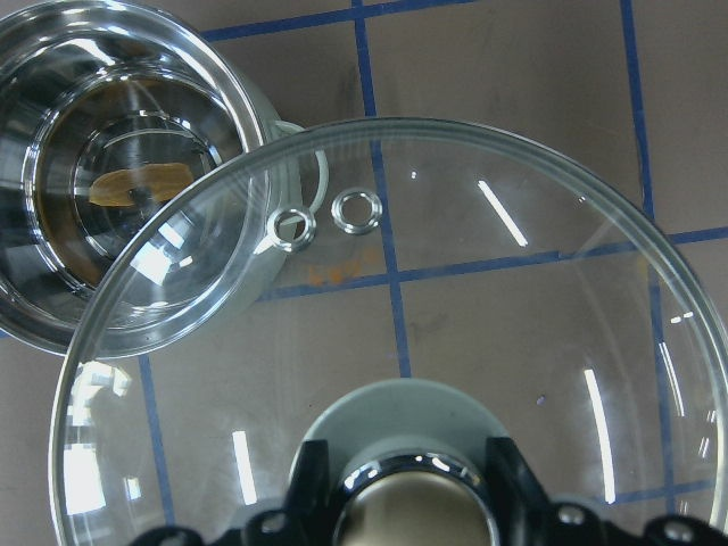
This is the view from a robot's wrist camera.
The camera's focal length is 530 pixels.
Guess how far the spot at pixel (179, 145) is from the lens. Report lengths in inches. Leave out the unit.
17.4
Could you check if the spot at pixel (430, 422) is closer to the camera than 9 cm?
no
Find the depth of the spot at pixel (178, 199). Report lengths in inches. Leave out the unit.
7.6
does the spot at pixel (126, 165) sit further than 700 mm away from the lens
no
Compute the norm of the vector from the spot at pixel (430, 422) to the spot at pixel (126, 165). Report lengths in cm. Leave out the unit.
39.2
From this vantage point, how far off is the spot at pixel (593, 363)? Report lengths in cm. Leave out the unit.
43.4
